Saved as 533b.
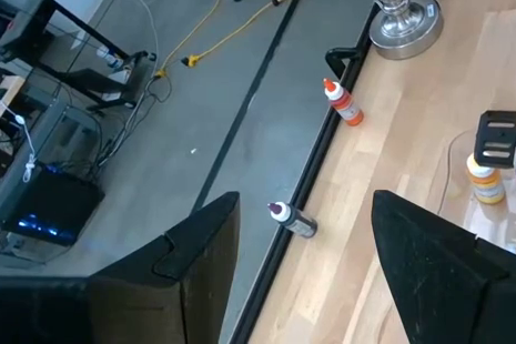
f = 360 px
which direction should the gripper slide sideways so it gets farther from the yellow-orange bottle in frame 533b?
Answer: left
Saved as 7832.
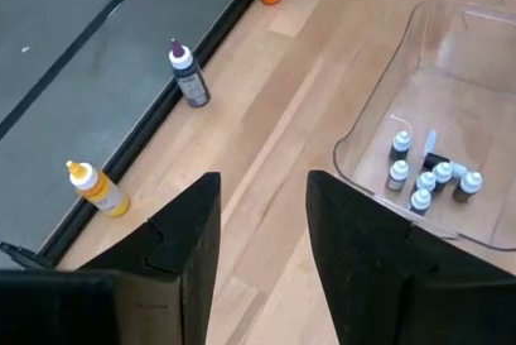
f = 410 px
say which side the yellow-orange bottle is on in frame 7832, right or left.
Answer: left
